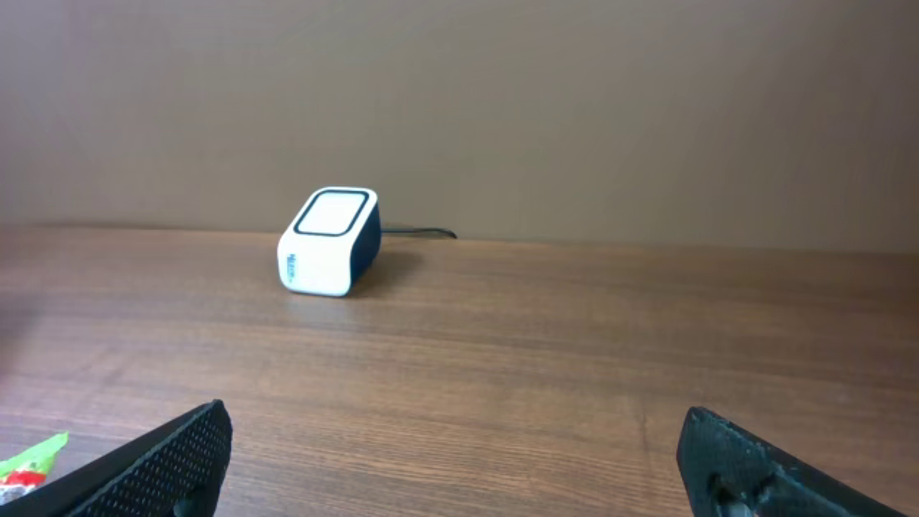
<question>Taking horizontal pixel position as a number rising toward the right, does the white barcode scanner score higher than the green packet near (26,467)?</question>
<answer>yes</answer>
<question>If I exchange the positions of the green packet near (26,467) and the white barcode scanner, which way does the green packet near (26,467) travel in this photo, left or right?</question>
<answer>right</answer>
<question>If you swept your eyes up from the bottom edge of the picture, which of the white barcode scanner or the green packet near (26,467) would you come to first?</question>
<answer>the green packet</answer>
